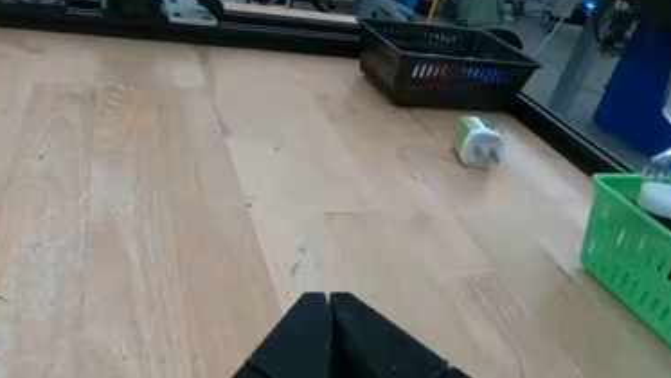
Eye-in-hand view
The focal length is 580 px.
Which has the larger depth value, the spot at <20, 197> or the spot at <214, 162>? -> spot at <214, 162>
In this image, which is closer: the spot at <263, 353> or the spot at <599, 209>? -> spot at <263, 353>
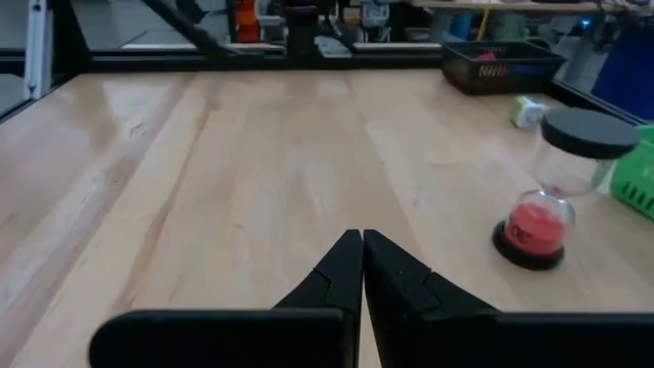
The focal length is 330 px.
Which has the larger depth value, the spot at <112, 127> or the spot at <636, 34>? -> spot at <636, 34>
In this image, which is closer: the spot at <421, 272> or the spot at <272, 281>? -> spot at <421, 272>
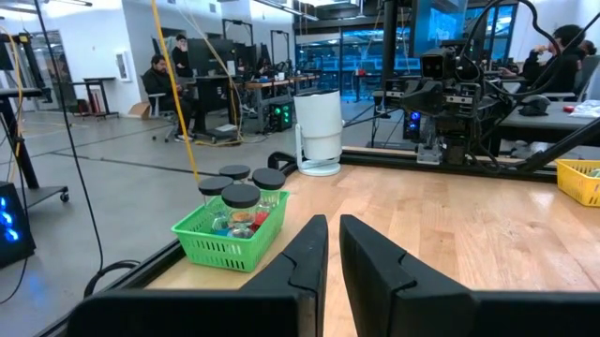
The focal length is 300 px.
Which has the larger depth value, the spot at <368, 47> or the spot at <442, 28>? -> spot at <368, 47>
In this image, which is closer: the spot at <526, 219> or the spot at <427, 153>? -> spot at <526, 219>
